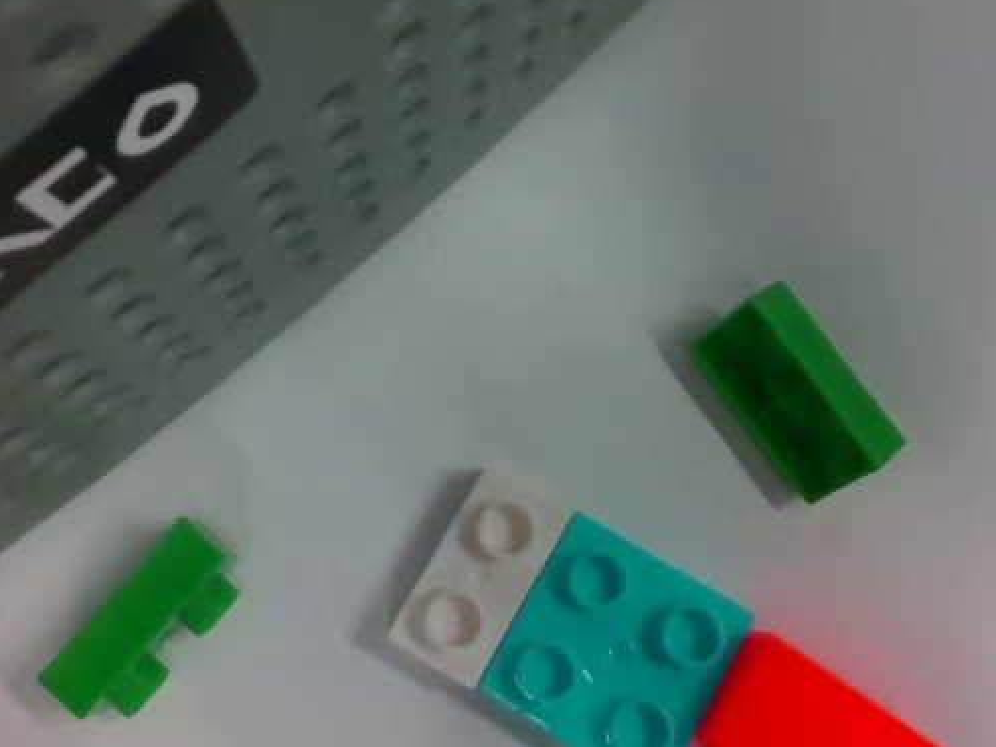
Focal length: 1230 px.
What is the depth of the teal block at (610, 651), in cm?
18.2
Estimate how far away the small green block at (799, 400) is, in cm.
17.9
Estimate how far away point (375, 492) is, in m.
0.199
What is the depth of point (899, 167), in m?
0.208
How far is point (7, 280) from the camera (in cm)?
11.4
